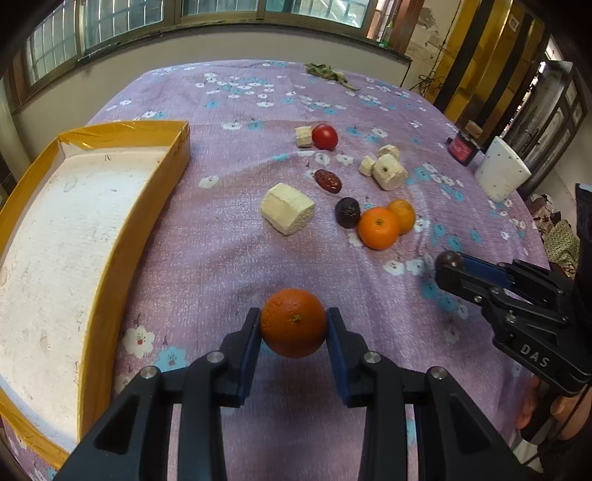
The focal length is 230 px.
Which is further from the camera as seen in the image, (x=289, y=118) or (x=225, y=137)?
(x=289, y=118)

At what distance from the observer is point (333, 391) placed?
0.124 m

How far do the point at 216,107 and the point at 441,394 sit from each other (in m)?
0.382

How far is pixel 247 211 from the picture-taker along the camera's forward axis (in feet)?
0.605

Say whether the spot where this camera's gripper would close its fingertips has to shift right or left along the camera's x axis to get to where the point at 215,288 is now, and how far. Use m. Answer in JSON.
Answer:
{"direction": "left", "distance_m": 0.052}

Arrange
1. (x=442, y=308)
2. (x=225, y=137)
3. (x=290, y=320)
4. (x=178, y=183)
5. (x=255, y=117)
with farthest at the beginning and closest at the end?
(x=255, y=117)
(x=225, y=137)
(x=178, y=183)
(x=442, y=308)
(x=290, y=320)

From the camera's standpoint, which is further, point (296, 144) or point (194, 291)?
point (296, 144)

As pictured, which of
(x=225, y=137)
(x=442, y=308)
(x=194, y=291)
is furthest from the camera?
(x=225, y=137)

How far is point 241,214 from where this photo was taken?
0.598 feet

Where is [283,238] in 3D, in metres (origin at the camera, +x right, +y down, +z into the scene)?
(-0.007, -0.012, 0.176)

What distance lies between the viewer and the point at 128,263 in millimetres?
124

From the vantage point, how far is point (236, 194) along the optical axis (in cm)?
19.1

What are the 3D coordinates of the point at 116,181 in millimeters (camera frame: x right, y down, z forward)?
(-183, -76, 175)

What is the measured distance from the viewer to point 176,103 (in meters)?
0.276

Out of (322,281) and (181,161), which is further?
(181,161)

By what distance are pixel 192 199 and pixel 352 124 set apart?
0.259m

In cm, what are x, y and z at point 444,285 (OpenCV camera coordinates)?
(10.8, 2.2, 13.5)

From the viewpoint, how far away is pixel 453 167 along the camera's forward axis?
0.307m

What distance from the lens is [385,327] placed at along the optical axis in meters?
0.151

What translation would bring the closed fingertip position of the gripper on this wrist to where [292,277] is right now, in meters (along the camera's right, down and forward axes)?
(0.000, -0.019, 0.030)

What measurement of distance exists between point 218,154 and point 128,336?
0.193 m

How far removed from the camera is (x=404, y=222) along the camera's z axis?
17.8 centimetres

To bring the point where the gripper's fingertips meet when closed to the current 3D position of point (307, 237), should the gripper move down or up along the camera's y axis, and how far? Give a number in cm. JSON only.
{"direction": "up", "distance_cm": 4.9}

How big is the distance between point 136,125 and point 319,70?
455 mm

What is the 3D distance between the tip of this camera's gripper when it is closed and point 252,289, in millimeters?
36

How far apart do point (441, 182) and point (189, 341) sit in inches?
14.05

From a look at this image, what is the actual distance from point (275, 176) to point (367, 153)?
0.417 ft
